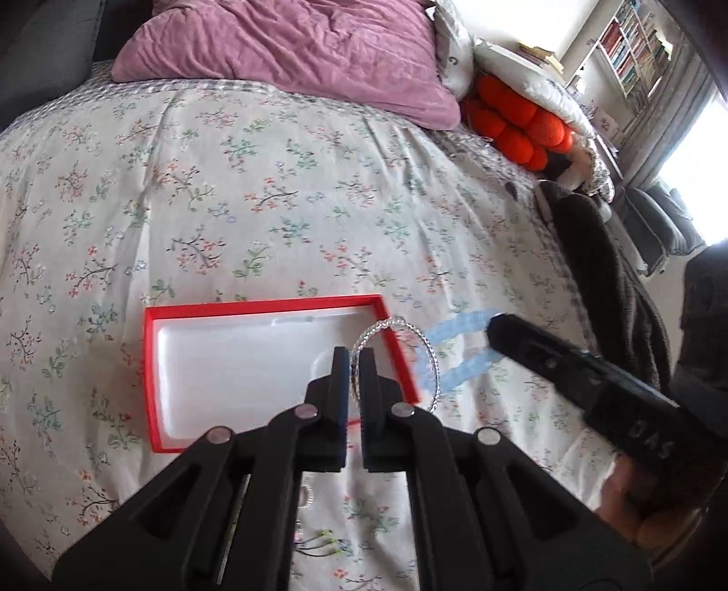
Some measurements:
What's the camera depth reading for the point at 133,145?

22.7 cm

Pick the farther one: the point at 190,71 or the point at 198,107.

the point at 190,71

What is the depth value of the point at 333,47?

41.6 cm

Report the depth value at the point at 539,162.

69.7 cm

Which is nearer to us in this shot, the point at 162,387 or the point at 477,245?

the point at 162,387

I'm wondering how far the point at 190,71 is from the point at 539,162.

98.1 cm

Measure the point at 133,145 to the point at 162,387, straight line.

28.9 cm

